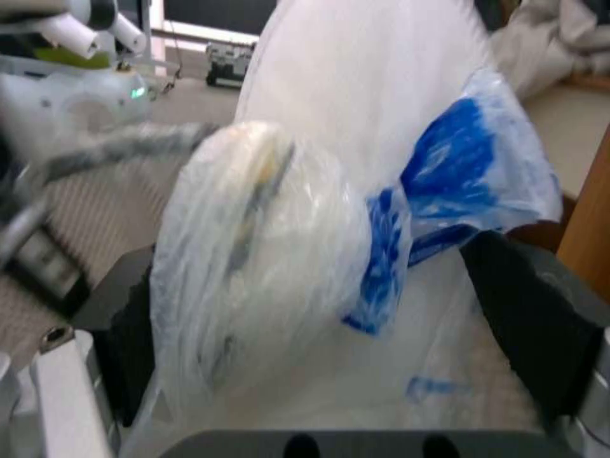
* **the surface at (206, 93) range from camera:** 246 cm
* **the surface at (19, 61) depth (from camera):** 105 cm
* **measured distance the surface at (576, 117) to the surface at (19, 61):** 158 cm
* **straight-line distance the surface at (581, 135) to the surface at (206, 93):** 238 cm
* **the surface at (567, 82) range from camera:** 59 cm
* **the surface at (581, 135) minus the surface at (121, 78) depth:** -60 cm
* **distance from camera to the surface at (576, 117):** 58 cm
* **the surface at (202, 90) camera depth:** 253 cm
